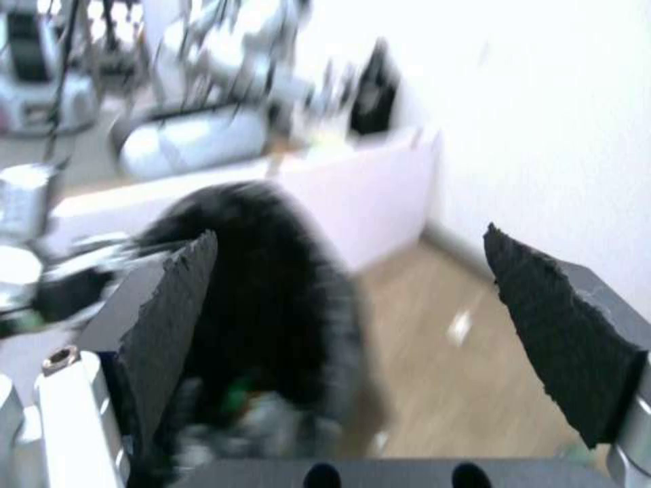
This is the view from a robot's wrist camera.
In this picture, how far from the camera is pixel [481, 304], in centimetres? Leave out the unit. 123.9
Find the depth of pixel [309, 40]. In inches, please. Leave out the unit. 80.6
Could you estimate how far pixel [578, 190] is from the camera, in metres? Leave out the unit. 1.154
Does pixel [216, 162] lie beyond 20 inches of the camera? yes
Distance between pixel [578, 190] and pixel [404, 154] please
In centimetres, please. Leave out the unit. 60.8
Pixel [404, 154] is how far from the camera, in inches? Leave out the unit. 52.7
